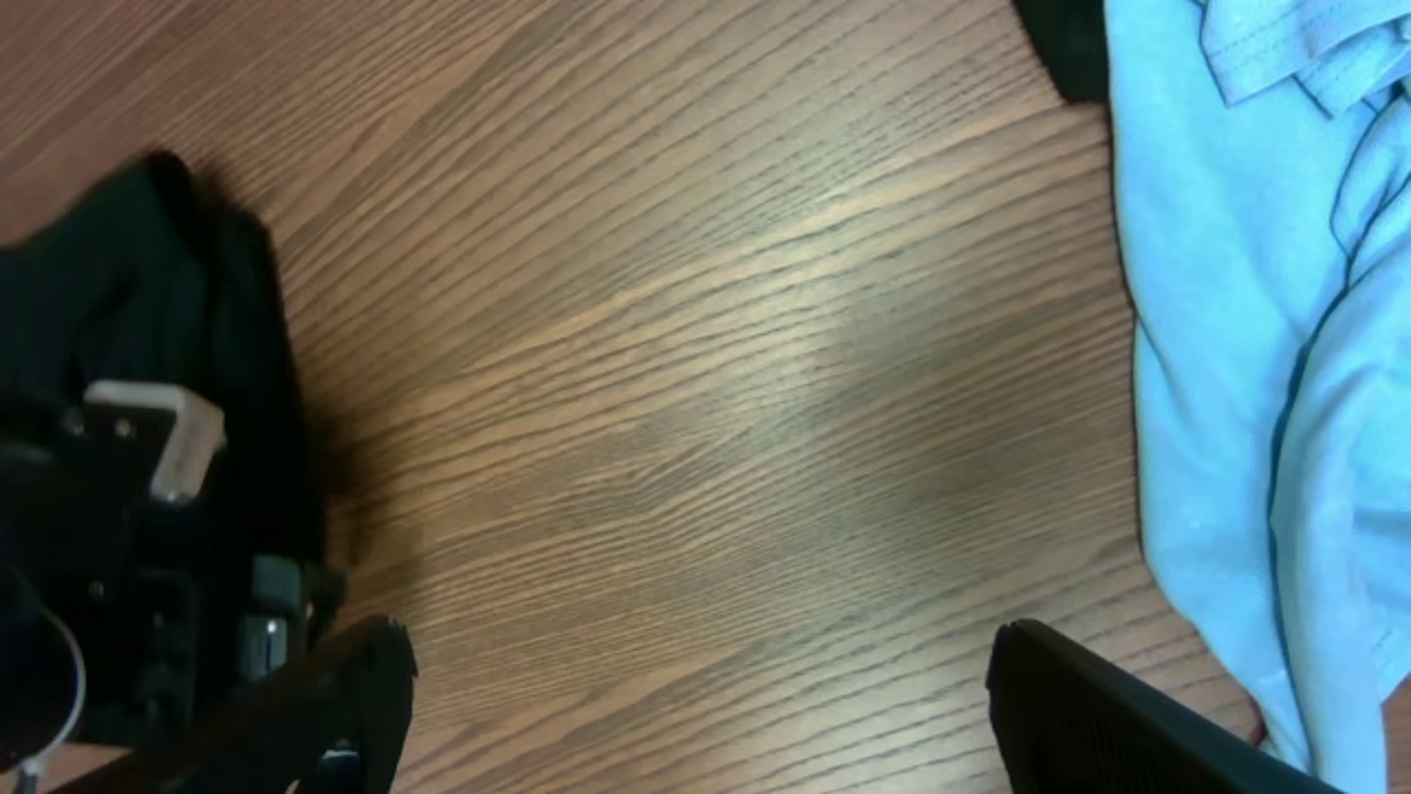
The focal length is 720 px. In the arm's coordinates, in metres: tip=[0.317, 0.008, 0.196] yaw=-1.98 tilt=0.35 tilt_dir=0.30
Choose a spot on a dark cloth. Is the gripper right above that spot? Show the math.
Dark cloth: pixel (1070, 34)
Where the gripper would land: (819, 398)
Error right in the picture ≈ 0.082 m
Error up in the picture ≈ 0.132 m
Picture right, in the arm's axes = (cos(yaw), sin(yaw)) = (cos(-1.98), sin(-1.98)) = (-0.398, -0.917)
Picture up, in the arm's axes = (-sin(yaw), cos(yaw)) = (0.917, -0.398)
Move = error right × picture right + error up × picture up = 0.082 × (-0.398, -0.917) + 0.132 × (0.917, -0.398) = (0.088, -0.128) m
Target = tip + move = (0.317, 0.008) + (0.088, -0.128) = (0.405, -0.120) m
Distance to move = √(0.088² + (-0.128)²) = 0.155 m
Lined up (within 0.02 m)? 0.155 ≥ 0.02, so no
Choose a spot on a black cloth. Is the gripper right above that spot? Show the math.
Black cloth: pixel (139, 287)
Where the gripper would land: (819, 398)
Error right in the picture ≈ -0.333 m
Error up in the picture ≈ 0.042 m
Picture right, in the arm's axes = (cos(yaw), sin(yaw)) = (cos(-1.98), sin(-1.98)) = (-0.398, -0.917)
Picture up, in the arm's axes = (-sin(yaw), cos(yaw)) = (0.917, -0.398)
Move = error right × picture right + error up × picture up = -0.333 × (-0.398, -0.917) + 0.042 × (0.917, -0.398) = (0.171, 0.289) m
Target = tip + move = (0.317, 0.008) + (0.171, 0.289) = (0.488, 0.297) m
Distance to move = √(0.171² + 0.289²) = 0.336 m
Lined up (within 0.02 m)? 0.336 ≥ 0.02, so no
